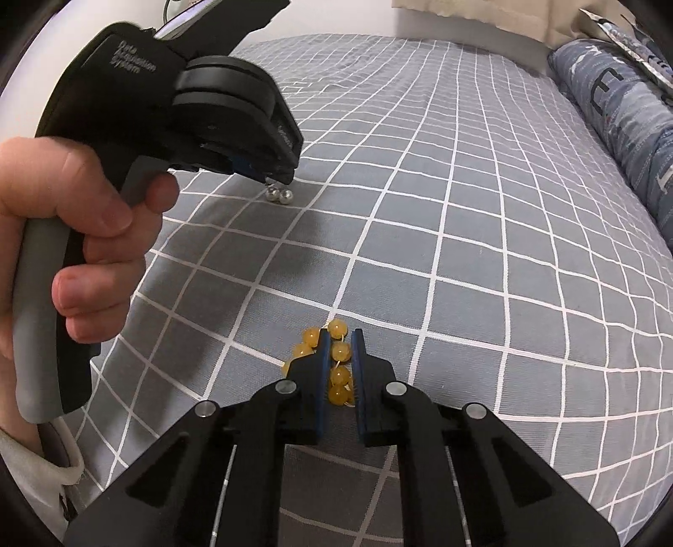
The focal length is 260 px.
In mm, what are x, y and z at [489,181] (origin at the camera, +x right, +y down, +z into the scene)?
(140, -89, 210)

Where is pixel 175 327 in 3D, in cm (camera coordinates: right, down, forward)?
(-10.6, 3.4, 13.6)

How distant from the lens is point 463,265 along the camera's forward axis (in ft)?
0.502

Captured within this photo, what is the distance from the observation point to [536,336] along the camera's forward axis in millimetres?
121

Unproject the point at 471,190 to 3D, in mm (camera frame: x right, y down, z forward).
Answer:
(111, -72, 199)

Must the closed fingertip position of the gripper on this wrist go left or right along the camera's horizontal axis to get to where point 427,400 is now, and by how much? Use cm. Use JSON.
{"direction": "right", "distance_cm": 2.4}

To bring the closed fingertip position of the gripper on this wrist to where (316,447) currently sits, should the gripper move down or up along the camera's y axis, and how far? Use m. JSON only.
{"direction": "down", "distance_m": 0.045}

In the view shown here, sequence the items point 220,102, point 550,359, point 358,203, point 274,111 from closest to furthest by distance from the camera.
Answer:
1. point 220,102
2. point 274,111
3. point 550,359
4. point 358,203

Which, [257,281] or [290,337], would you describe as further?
[257,281]

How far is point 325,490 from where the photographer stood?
8.8cm

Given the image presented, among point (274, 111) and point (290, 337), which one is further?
point (290, 337)

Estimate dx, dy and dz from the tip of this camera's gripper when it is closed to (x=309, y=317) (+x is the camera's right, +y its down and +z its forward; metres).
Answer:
(-0.020, -0.013, 0.008)

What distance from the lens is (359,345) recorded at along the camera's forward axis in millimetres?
106

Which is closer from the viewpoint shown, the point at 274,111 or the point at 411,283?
the point at 274,111

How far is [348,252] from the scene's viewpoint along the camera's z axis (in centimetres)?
16.2

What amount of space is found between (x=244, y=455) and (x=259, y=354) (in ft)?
0.273

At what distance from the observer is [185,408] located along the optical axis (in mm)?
109

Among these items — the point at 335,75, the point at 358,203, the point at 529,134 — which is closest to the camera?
the point at 358,203

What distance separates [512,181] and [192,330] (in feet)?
0.993

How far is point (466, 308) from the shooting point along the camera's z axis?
13.6 cm

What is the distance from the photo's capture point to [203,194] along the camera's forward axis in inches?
8.37

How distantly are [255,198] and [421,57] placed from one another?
0.734 m

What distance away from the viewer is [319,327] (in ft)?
0.439

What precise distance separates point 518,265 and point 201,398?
0.215 meters

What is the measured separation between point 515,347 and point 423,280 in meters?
0.069

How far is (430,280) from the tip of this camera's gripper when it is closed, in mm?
62

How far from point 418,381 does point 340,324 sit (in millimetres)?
49
